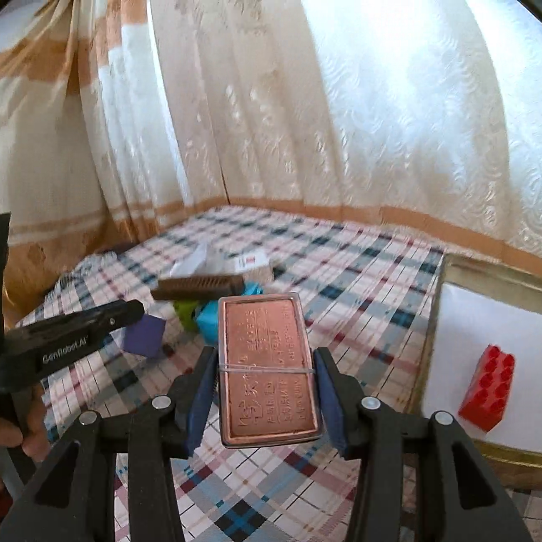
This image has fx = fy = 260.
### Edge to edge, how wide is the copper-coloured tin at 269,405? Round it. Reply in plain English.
Edge to edge, the copper-coloured tin at 269,405 spans 4 cm.

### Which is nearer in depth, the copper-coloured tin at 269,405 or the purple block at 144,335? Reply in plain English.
Measured from the camera, the closer of the copper-coloured tin at 269,405 and the purple block at 144,335 is the copper-coloured tin.

